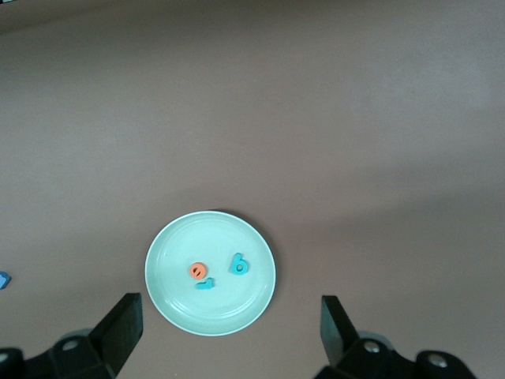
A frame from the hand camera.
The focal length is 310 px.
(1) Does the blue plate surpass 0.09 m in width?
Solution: Yes.
